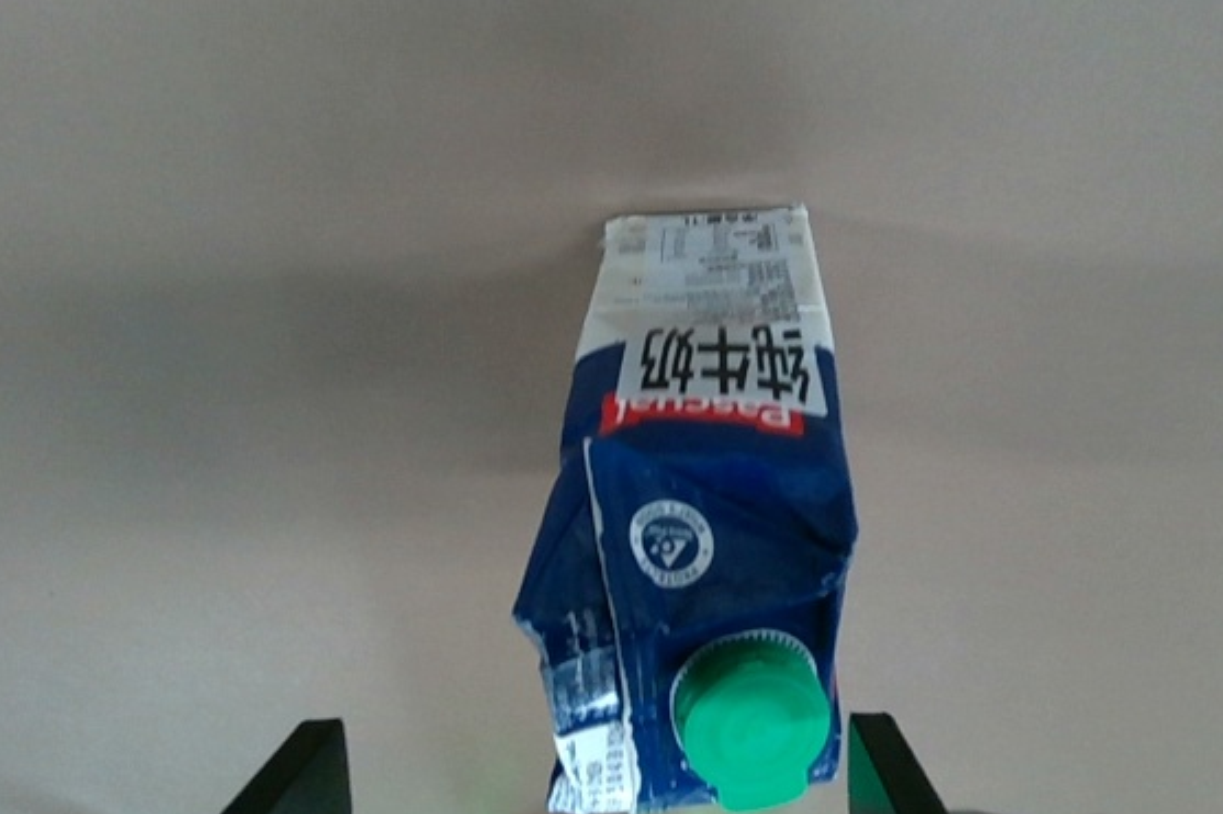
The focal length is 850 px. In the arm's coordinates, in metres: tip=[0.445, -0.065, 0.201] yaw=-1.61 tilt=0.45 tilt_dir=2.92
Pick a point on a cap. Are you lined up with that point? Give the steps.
Cap: at (749, 701)
Going straight down, the gripper lands at: (601, 714)
Error right in the picture: about 0.029 m
Error up in the picture: about 0.004 m
Picture right, in the arm's axes = (cos(yaw), sin(yaw)) = (cos(-1.61), sin(-1.61)) = (-0.039, -0.999)
Picture up, in the arm's axes = (-sin(yaw), cos(yaw)) = (0.999, -0.039)
Move = error right * picture right + error up * picture up = 0.029 * (-0.039, -0.999) + 0.004 * (0.999, -0.039) = (0.003, -0.029) m
Target = tip + move = (0.445, -0.065) + (0.003, -0.029) = (0.448, -0.094) m
Distance to move = sqrt(0.003^2 + (-0.029)^2) = 0.029 m
Lined up (within 0.02 m)? 0.029 >= 0.02, so no
